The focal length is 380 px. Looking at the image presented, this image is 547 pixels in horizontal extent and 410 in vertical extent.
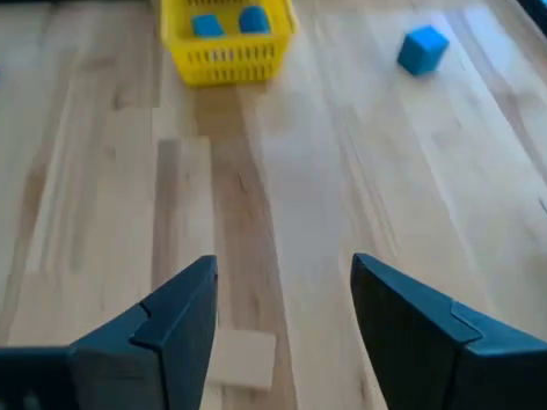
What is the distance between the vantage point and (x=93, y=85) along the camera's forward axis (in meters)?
0.350

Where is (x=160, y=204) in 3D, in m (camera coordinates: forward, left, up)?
(0.285, 0.087, 0.000)

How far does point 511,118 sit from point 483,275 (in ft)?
0.548

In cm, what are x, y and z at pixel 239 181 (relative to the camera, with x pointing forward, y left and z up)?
(30.0, 2.8, 1.9)

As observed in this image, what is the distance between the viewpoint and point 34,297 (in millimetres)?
241

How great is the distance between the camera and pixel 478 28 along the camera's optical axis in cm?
42.3

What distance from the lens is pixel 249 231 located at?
10.90 inches

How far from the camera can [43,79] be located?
351mm

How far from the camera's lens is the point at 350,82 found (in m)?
0.367

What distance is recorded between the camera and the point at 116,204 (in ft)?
0.926

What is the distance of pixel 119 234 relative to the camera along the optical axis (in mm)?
269

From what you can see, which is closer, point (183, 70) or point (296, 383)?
point (296, 383)

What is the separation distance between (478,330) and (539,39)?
18.66 inches

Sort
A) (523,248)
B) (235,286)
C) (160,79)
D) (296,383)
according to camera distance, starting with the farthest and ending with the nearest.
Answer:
(160,79) > (523,248) > (235,286) > (296,383)

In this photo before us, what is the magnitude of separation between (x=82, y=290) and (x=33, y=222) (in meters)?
0.071

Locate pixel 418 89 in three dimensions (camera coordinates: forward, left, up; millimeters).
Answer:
(366, -138, 110)

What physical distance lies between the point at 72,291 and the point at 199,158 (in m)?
0.138

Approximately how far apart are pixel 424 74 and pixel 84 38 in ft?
1.154

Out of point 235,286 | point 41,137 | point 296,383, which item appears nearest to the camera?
point 296,383

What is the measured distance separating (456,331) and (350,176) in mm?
250

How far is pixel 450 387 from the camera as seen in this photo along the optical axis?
0.062 meters

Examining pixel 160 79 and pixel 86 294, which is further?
pixel 160 79

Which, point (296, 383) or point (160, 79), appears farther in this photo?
point (160, 79)
